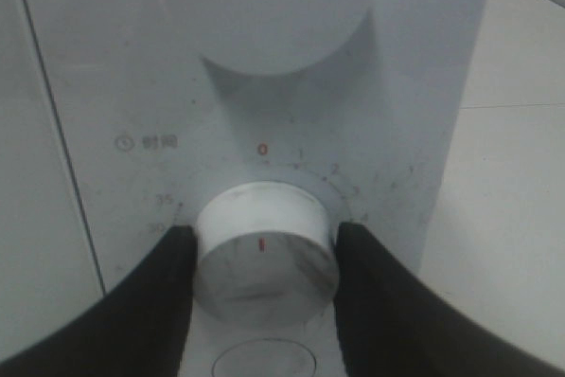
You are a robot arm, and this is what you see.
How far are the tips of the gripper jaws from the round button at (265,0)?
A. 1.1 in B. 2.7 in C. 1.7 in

B.

